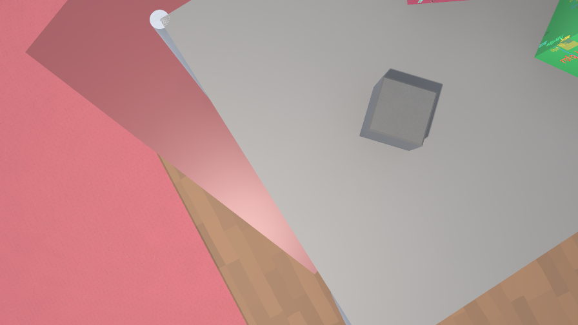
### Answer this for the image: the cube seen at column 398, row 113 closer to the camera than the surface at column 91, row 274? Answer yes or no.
yes

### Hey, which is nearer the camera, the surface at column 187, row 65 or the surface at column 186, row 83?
the surface at column 187, row 65

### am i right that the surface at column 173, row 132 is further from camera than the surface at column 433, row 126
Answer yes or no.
yes

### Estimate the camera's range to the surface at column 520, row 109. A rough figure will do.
roughly 29 cm

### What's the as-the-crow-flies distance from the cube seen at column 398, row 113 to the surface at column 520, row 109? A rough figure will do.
roughly 8 cm

